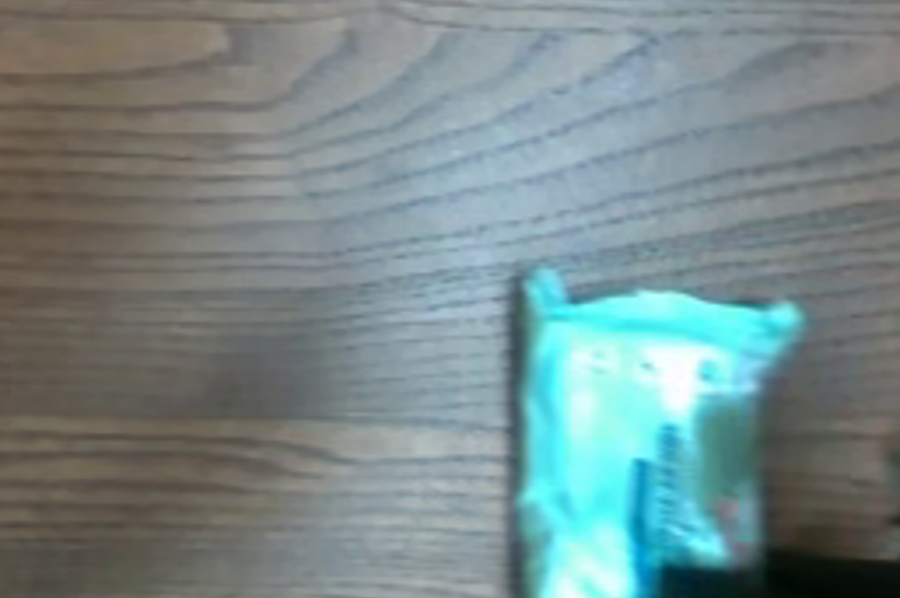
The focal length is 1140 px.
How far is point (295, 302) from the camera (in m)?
0.353
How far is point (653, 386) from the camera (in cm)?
33.2
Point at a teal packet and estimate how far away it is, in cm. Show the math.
Position in the image: (646, 361)
Endpoints: (524, 485), (759, 495)
Span in pixels = sqrt((759 - 524)^2 + (495 - 485)^2) = 235 px
Real span ≈ 6.9 cm
Distance from the camera = focal length * real span / span in pixels = 1140 * 6.9 / 235 = 33.5 cm
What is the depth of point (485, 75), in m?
0.353
